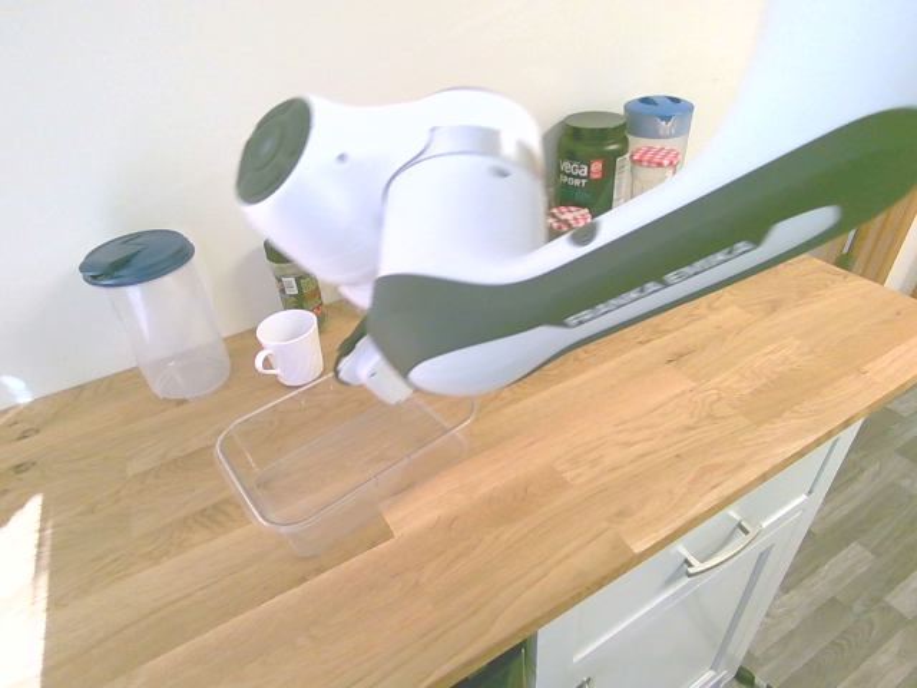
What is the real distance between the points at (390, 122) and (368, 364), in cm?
21.0
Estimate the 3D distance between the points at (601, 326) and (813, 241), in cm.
9.4
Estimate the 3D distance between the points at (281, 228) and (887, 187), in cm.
28.7
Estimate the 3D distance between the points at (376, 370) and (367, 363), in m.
0.014
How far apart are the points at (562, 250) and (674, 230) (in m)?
0.049
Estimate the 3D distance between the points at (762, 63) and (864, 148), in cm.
4.7
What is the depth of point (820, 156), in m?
0.201
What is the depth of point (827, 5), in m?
0.197
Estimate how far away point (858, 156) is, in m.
0.199
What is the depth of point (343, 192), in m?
0.327
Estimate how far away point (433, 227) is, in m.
0.295
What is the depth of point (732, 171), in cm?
21.5
